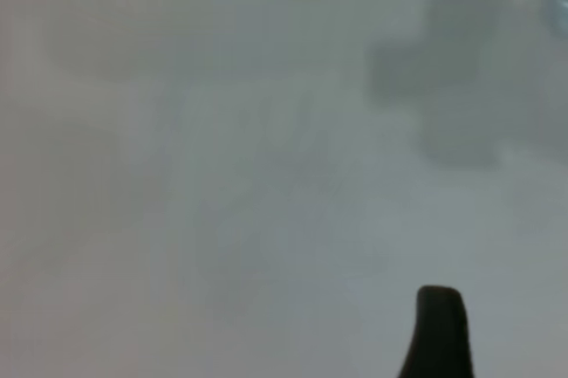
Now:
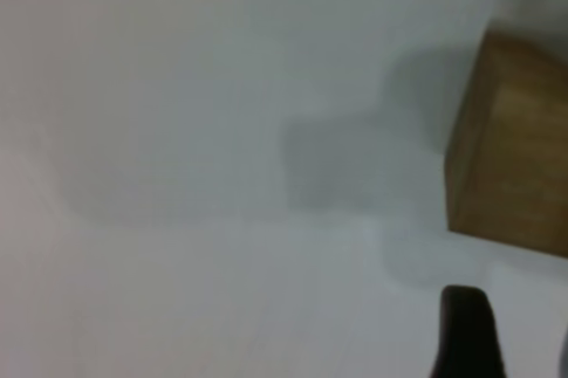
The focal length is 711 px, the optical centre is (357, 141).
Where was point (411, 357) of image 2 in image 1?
[442, 99]
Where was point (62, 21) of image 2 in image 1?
out of view
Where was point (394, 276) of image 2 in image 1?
[430, 22]
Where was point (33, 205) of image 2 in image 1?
out of view
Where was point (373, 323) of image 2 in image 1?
[412, 67]
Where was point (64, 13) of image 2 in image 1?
out of view
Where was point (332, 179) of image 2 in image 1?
out of view
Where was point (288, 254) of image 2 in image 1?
[347, 3]
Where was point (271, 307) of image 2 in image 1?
[331, 53]
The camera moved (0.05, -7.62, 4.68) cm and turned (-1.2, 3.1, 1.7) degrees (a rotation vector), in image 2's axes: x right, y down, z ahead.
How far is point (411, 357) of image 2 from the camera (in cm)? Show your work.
In image 1: (442, 99)
Lens distortion: small
With the camera's turn undone = (442, 99) rotated by (1.2, -3.1, -1.7) degrees = (402, 82)
Disparity in y = 82 - 357 = -275 px
Pixels from centre = 82 - 141 = -59 px
Depth = (focal length * move down - pixels from centre * move ahead) / disparity = (711 * (-7.62) - (-59) * 4.68) / (-275) = (-5417.82 - (-276.12)) / (-275) = -5141.7 / (-275) = 18.7 cm
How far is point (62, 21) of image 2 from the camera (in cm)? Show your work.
In image 1: out of view, so can't triangulate
Depth by eye: about 15.5 cm
